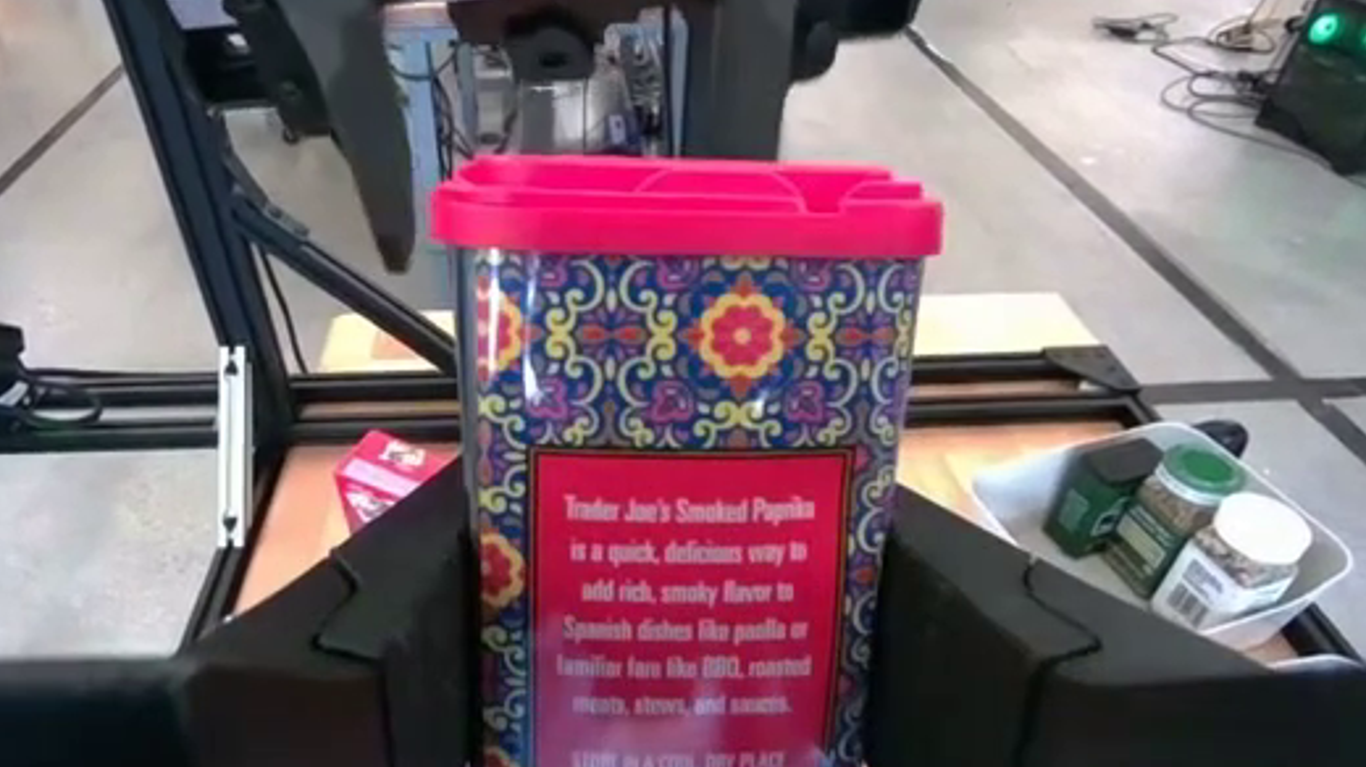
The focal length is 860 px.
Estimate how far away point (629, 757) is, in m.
0.081
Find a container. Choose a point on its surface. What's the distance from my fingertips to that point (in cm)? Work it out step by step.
Where the fingertips would meet: at (661, 489), depth ≈ 10.9 cm
Container: at (692, 287), depth ≈ 7.3 cm
Forward = object depth - fingertip depth = 7.3 - 10.9 = -3.6 cm
Right of the fingertips ≈ -0.1 cm
Down from the fingertips ≈ -2.3 cm
Distance = √(forward² + right² + down²) = √((-3.6)² + (-0.1)² + (-2.3)²) = 4.3 cm
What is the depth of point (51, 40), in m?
4.103
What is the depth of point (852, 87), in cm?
344.2
